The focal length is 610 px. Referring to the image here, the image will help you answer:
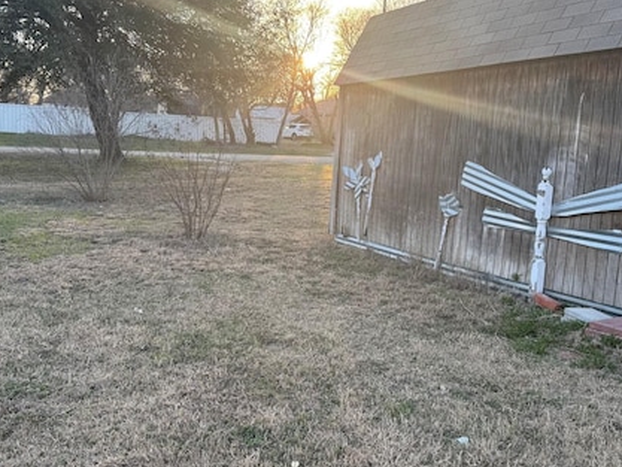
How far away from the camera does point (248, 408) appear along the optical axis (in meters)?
3.03

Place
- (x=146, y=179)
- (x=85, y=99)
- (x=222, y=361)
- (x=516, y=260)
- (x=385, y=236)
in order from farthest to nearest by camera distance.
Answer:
(x=146, y=179) > (x=85, y=99) > (x=385, y=236) > (x=516, y=260) > (x=222, y=361)

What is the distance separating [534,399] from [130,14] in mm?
14394

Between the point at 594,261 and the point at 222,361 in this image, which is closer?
the point at 222,361

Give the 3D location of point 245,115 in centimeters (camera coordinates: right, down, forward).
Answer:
(-340, -605, 3167)

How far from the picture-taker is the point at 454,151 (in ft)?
20.8

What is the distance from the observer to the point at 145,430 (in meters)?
2.75

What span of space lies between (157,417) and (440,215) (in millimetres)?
4344

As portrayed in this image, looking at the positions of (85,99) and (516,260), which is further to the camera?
(85,99)

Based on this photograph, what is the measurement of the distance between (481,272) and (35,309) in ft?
13.3

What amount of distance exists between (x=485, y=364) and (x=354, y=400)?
1.09 m

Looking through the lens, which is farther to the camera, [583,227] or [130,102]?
[130,102]

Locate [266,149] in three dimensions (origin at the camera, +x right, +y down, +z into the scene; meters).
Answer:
(-2.13, -3.94, 29.08)

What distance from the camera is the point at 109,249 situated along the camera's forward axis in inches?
272

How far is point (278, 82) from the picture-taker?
19.7m

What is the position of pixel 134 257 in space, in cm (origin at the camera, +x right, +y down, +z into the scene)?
(-190, 26, 656)

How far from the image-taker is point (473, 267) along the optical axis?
20.1 feet

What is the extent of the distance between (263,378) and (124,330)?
1283 millimetres

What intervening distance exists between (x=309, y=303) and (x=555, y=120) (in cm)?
263

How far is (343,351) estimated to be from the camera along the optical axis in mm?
3946

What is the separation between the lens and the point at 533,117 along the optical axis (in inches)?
216

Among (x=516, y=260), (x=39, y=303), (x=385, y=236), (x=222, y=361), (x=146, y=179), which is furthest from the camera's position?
(x=146, y=179)

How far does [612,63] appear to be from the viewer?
481cm
